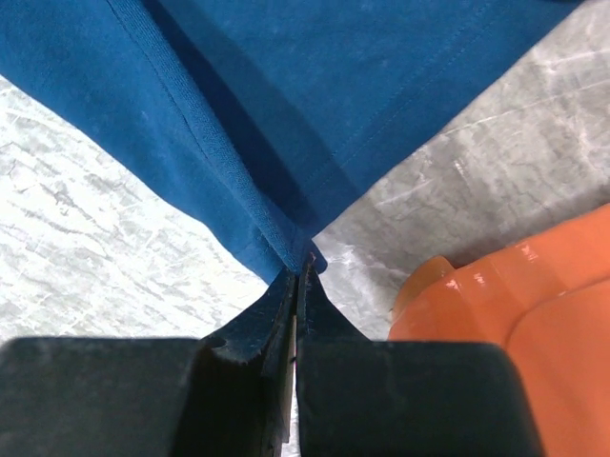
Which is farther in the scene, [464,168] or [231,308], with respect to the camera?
[231,308]

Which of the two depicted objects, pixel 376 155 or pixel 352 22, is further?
pixel 376 155

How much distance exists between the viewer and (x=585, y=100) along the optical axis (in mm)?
155

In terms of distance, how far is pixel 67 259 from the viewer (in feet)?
0.672

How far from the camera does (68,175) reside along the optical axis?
17.7 centimetres

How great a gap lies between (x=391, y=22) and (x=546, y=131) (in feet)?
0.277

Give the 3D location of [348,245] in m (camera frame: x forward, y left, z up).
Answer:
(0.196, -0.019, -0.010)

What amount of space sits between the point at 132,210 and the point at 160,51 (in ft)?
0.271

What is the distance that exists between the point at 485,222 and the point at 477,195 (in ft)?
0.056

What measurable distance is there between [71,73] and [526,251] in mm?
214

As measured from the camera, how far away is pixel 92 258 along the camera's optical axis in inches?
8.04

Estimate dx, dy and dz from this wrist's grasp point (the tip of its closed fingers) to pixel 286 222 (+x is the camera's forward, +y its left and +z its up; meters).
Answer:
(0.016, 0.006, 0.020)

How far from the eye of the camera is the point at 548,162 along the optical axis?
0.557 ft

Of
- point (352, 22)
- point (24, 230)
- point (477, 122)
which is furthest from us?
point (24, 230)

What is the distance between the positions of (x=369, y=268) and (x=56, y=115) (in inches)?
6.51

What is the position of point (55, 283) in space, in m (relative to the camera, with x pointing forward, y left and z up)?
(0.214, 0.148, -0.033)

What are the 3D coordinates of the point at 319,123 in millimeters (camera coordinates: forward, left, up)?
(159, -3, 44)

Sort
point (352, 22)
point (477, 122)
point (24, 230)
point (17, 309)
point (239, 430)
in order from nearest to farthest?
1. point (239, 430)
2. point (352, 22)
3. point (477, 122)
4. point (24, 230)
5. point (17, 309)

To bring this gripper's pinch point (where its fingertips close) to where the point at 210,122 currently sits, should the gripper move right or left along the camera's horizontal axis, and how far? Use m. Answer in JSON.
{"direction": "left", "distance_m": 0.035}

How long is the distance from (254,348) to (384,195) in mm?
125

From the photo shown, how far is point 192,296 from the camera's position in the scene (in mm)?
218

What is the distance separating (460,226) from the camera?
7.44 inches

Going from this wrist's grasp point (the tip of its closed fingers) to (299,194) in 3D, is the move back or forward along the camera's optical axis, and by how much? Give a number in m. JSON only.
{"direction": "forward", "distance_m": 0.026}

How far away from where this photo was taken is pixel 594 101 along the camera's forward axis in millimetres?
155

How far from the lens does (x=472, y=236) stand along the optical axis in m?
0.192

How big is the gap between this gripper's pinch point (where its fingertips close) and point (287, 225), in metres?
0.024
